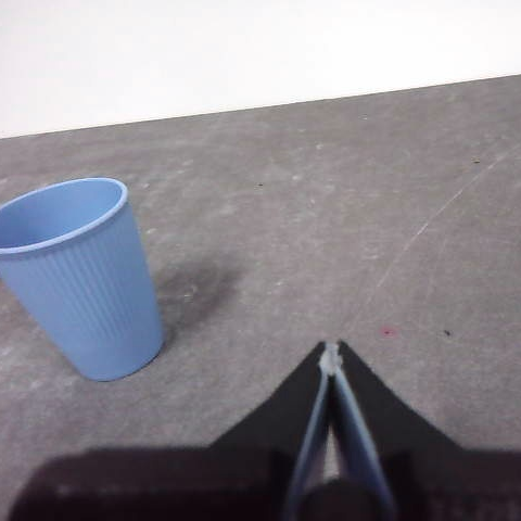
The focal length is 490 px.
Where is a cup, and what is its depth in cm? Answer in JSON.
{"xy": [64, 246], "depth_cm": 24.4}
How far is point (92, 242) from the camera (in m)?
0.253
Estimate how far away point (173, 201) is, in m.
0.510
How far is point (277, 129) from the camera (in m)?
0.648
